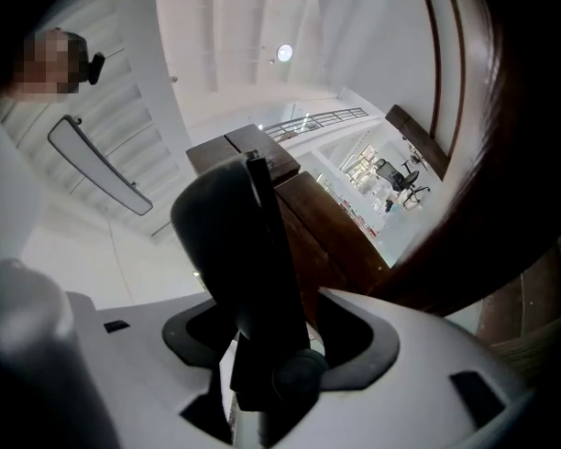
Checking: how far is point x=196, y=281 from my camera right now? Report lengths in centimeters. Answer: 264.9 cm from the camera.
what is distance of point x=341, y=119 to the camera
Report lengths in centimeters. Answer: About 385.9 cm.
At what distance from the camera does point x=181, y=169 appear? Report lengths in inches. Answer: It's about 55.7 in away.
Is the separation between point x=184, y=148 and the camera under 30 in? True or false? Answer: false
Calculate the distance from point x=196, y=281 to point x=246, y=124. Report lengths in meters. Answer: approx 4.513 m
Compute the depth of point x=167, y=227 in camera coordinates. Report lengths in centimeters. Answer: The camera is 205.4 cm from point x=167, y=227.
